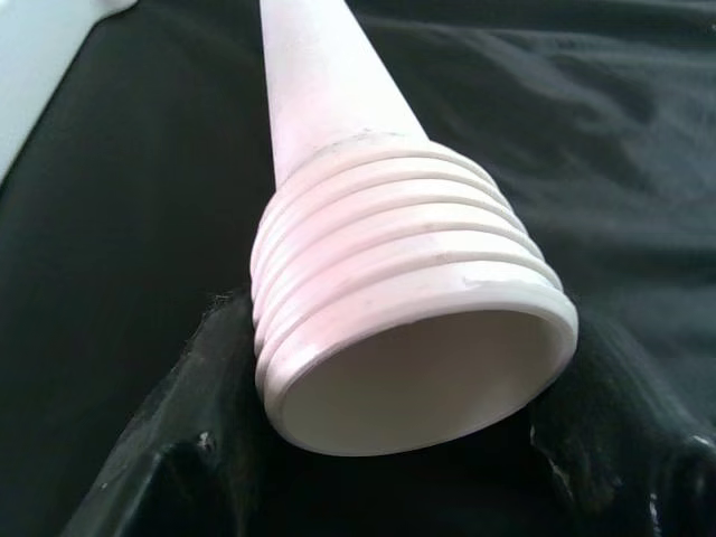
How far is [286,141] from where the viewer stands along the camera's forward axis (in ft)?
0.31

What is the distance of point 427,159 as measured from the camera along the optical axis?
0.07m

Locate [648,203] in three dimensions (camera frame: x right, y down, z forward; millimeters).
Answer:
(84, -18, 129)

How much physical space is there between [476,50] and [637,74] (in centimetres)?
6.4

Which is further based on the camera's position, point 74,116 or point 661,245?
point 74,116

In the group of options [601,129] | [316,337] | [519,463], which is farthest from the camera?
[601,129]

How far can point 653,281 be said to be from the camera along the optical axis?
0.11 meters

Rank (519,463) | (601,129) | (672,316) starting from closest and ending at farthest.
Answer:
(519,463) → (672,316) → (601,129)

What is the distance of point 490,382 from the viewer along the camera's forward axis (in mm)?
73

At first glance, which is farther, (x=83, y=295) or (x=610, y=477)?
(x=83, y=295)

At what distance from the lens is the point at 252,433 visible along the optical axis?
6.4cm

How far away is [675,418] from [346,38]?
0.11 metres

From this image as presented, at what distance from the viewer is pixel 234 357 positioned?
6.3cm

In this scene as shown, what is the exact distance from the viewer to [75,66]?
0.673 ft

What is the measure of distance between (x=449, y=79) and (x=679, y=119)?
0.08m

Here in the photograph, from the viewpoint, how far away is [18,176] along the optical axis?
154 mm

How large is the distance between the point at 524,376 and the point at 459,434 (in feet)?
0.05

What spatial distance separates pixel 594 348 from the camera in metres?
0.06

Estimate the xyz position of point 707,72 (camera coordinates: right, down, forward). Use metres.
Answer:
(0.139, -0.077, 0.178)

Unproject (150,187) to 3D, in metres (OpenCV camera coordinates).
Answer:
(-0.066, -0.025, 0.143)

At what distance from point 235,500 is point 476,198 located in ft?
0.18

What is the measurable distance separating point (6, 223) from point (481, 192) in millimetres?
142

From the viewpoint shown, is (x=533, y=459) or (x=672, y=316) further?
(x=672, y=316)
